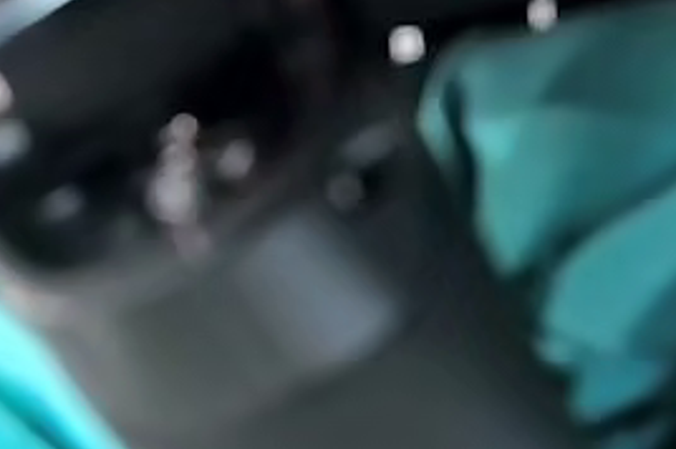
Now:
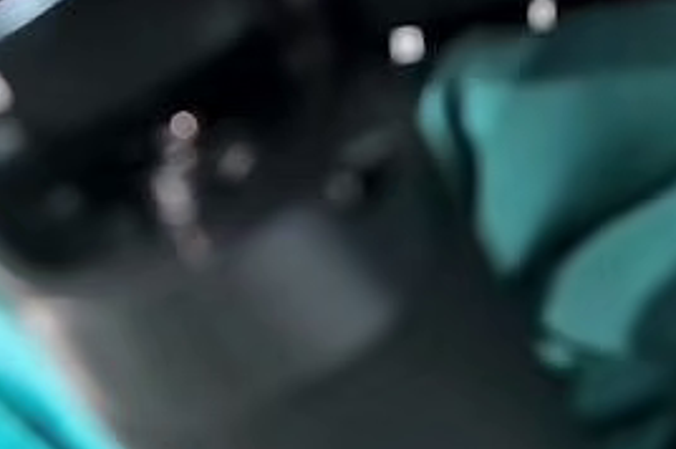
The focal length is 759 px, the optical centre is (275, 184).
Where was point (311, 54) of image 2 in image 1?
on the gripper
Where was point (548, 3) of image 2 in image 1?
on the gripper
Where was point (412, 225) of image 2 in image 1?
on the gripper
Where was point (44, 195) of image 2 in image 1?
on the gripper
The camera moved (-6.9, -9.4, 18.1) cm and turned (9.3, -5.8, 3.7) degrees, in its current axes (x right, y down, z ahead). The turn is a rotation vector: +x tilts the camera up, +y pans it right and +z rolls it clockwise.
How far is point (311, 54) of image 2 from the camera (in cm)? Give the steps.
Same point in image 1: it moves with the camera, so can't triangulate
Depth ~ 6.0 cm
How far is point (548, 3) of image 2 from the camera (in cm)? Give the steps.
Same point in image 1: it moves with the camera, so can't triangulate
Depth ~ 9.1 cm
